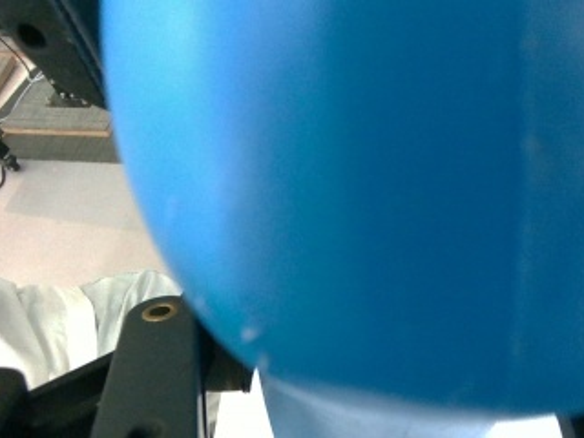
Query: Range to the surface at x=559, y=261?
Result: roughly 5.0 cm
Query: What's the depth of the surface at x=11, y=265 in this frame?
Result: roughly 116.3 cm
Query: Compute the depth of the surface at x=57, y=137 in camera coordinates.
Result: roughly 143.9 cm
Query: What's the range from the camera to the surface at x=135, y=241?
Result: roughly 116.3 cm
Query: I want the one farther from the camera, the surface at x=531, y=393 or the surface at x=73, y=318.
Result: the surface at x=73, y=318
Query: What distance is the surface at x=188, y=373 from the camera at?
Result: roughly 6.6 cm
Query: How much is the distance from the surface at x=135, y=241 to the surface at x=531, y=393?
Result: roughly 120.4 cm
